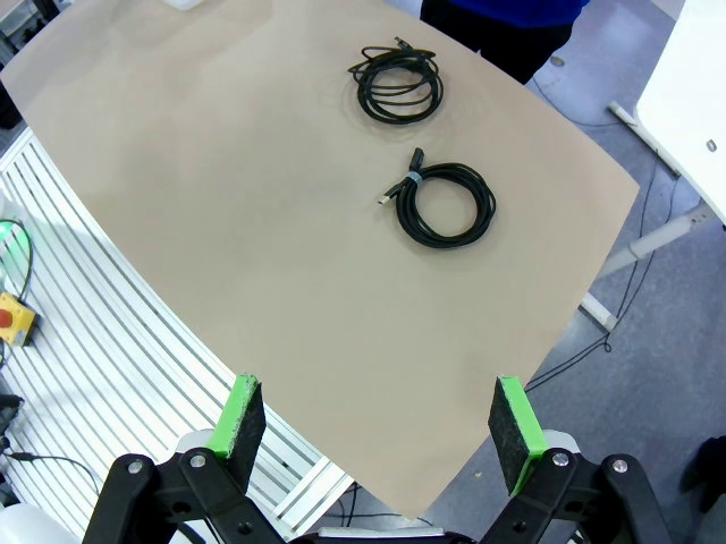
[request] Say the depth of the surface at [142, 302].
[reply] In camera coordinates, the surface at [142, 302] has a depth of 62.4 cm.
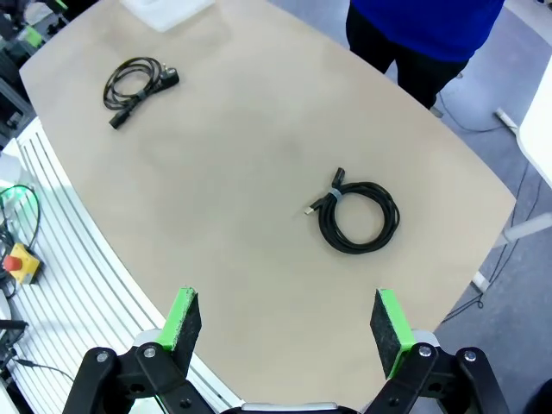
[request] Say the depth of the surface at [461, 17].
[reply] In camera coordinates, the surface at [461, 17] has a depth of 45.5 cm.
